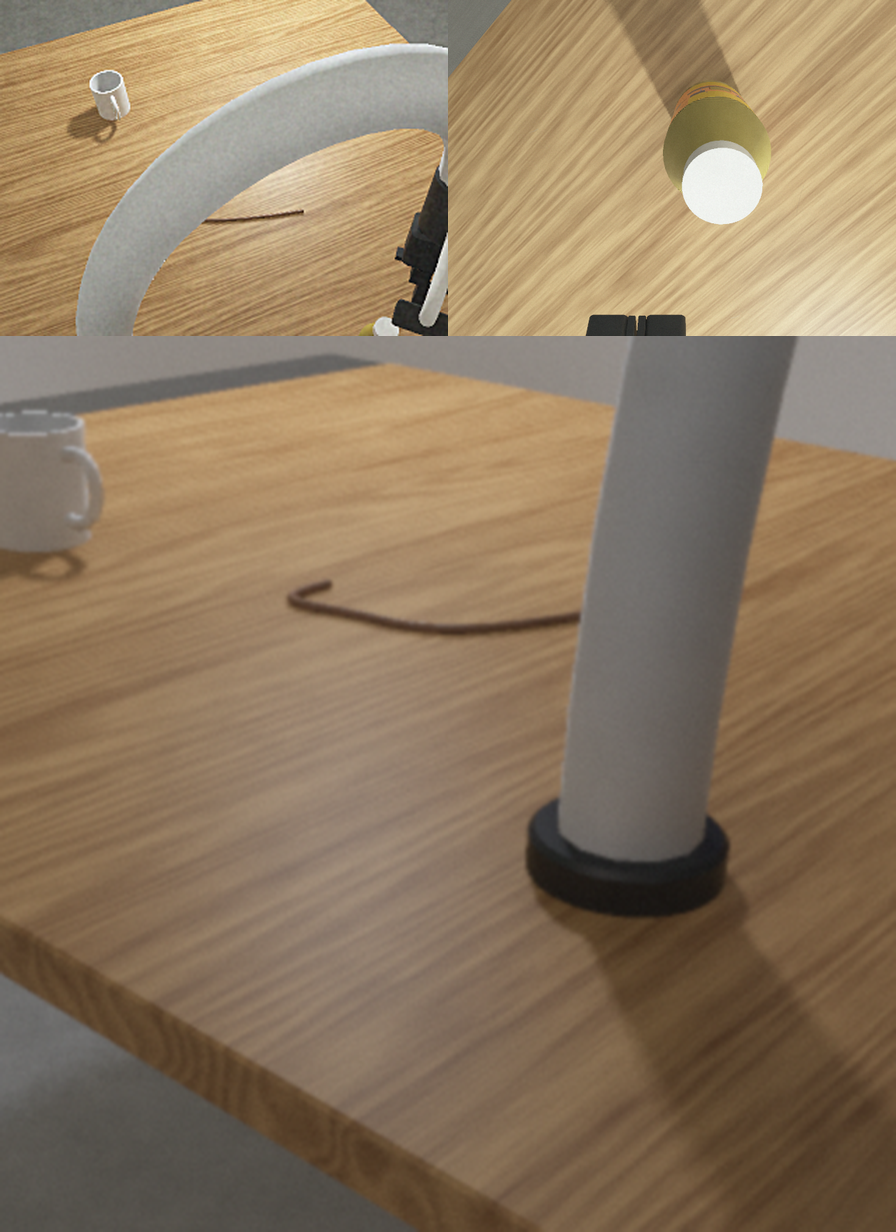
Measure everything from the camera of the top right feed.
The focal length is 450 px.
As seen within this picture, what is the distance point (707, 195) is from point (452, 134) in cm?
25.3

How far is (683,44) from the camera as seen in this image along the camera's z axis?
316mm

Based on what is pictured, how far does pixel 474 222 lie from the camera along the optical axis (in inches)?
14.25

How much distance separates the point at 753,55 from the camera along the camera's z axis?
12.40 inches

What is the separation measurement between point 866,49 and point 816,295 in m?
0.192

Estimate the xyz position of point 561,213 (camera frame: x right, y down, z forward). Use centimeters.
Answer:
(-8.8, 3.6, 35.6)

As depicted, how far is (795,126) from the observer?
327 millimetres

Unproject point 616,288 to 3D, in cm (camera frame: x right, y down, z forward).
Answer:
(-4.5, 9.9, 37.1)

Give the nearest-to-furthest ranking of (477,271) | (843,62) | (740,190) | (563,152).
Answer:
(740,190) < (843,62) < (563,152) < (477,271)

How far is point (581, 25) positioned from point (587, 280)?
201mm

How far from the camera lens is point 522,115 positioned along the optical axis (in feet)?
1.101

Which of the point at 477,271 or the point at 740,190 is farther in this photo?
the point at 477,271

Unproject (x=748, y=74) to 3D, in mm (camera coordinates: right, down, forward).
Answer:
(54, -66, 319)

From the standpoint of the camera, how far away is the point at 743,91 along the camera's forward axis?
12.68 inches

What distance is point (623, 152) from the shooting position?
33.9 centimetres

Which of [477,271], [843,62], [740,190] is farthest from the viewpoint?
[477,271]

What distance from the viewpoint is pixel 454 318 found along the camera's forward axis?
15.25 inches

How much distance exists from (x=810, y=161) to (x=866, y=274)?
105mm

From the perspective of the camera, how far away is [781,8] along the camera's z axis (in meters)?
0.306

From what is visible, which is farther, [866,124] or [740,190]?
[866,124]

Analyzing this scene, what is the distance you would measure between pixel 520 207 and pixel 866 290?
283 mm

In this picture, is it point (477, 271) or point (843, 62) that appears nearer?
point (843, 62)

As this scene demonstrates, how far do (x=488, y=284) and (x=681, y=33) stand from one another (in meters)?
0.257
